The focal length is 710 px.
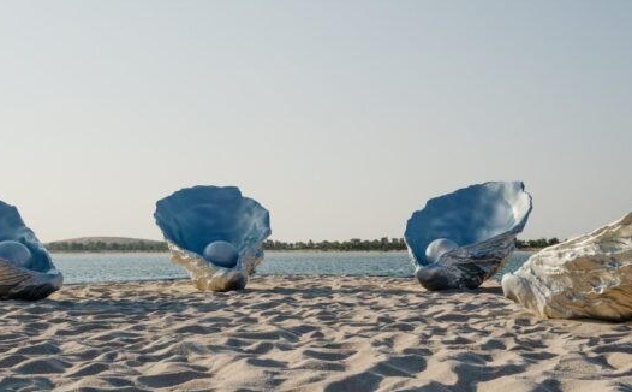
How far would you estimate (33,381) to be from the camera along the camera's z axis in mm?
3588

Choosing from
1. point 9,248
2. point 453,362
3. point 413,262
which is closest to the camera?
point 453,362

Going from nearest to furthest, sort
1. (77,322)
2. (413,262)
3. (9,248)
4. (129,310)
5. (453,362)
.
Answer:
(453,362) → (77,322) → (129,310) → (9,248) → (413,262)

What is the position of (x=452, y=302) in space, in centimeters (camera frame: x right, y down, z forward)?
(151, 118, 789)

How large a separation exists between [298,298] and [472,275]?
303 cm

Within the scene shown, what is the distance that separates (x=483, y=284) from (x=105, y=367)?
329 inches

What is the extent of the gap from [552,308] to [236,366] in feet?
10.4

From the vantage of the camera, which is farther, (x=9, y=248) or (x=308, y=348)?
(x=9, y=248)

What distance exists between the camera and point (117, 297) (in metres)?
9.05

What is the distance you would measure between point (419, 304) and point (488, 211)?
15.3ft

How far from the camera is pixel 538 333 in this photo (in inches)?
211

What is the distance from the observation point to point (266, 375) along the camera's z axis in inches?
144

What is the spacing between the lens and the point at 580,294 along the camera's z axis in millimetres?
5764

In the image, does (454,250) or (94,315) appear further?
(454,250)

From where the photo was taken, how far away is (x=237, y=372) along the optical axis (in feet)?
12.5

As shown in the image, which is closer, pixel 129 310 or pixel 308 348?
pixel 308 348

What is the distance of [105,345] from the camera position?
4.82 m

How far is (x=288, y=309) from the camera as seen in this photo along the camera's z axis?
7143 millimetres

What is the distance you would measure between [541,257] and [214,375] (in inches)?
140

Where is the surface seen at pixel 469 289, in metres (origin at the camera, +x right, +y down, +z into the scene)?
(2.19, 1.33, 10.19)

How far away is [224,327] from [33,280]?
3811mm

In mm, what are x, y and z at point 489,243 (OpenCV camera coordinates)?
(2508, 687, 10300)

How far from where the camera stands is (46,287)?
339 inches
